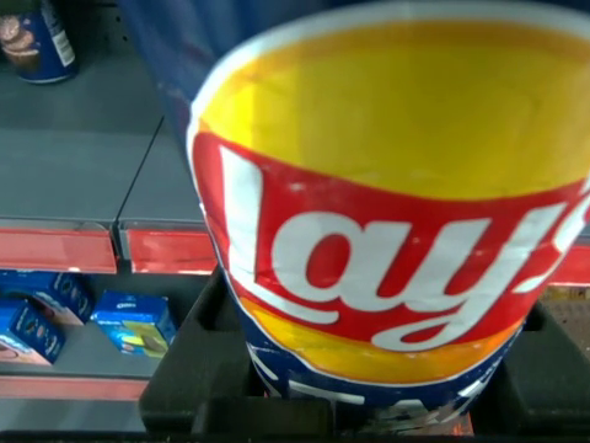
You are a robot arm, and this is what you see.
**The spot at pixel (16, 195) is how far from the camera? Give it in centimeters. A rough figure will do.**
39

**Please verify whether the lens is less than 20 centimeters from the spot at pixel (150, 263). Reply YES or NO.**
NO

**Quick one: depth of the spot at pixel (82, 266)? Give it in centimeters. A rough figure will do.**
38

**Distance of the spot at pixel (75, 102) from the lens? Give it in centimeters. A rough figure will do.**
48

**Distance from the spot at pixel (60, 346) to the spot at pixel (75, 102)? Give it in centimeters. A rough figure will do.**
42

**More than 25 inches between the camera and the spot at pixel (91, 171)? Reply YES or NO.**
NO

